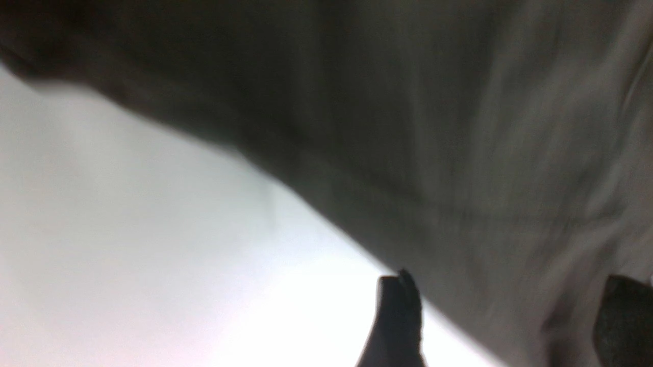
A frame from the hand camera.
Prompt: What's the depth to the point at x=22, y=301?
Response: Depth: 13.8 centimetres.

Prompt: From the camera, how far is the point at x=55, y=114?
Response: Depth: 12.5 centimetres.

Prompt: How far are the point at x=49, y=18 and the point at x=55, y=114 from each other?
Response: Straight line: 2.5 centimetres.

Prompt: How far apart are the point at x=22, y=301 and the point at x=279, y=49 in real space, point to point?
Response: Looks like 10.8 centimetres.

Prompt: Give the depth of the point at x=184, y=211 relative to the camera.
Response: Roughly 15.2 centimetres from the viewpoint.

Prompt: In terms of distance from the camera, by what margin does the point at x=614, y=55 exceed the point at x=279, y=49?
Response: Around 6.8 centimetres, I think.

